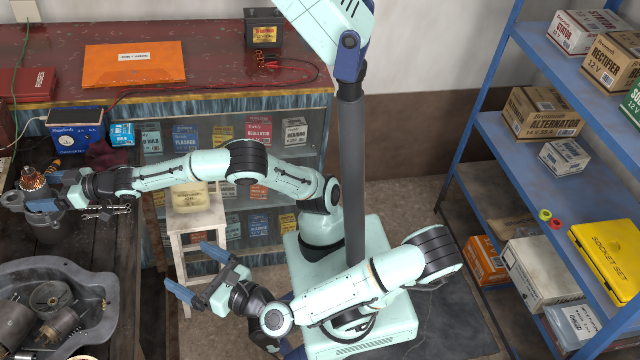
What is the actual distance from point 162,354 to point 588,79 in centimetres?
179.8

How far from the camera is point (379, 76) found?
2291 mm

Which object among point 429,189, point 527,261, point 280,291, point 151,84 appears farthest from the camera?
point 429,189

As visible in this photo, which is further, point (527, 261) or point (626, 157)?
point (527, 261)

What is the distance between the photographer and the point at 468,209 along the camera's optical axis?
8.618 feet

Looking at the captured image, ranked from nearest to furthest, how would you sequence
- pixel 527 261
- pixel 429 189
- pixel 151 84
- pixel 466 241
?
pixel 151 84 → pixel 527 261 → pixel 466 241 → pixel 429 189

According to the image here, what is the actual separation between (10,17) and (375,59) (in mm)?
1397

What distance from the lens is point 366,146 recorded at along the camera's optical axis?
2.601 metres

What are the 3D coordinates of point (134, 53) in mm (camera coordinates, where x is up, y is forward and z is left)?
(424, 1694, 621)

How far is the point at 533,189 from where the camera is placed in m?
1.921

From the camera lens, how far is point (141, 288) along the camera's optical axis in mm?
2085

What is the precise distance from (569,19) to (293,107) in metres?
1.005

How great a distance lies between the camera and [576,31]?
1.716m

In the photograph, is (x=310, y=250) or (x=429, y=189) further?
(x=429, y=189)

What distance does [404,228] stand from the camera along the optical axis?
2595 mm

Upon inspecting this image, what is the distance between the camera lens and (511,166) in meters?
2.001

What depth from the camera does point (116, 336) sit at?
1146mm

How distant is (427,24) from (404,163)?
33.05 inches

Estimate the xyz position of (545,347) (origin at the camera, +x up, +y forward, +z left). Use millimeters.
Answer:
(-702, 2120, -945)

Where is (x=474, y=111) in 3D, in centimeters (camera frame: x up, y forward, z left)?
(29.8, 220.2, -67.3)

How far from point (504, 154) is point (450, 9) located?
0.646 metres

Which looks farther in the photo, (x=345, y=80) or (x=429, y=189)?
(x=429, y=189)

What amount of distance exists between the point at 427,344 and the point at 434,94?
1.155 meters
